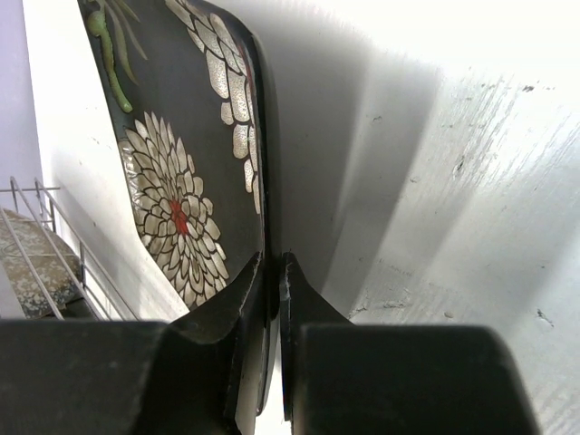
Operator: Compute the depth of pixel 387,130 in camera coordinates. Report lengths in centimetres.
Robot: 13.7 centimetres
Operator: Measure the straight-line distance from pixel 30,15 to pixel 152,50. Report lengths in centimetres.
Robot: 39.3 centimetres
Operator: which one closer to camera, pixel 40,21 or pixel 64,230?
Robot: Pixel 40,21
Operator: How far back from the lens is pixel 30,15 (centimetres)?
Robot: 43.2 centimetres
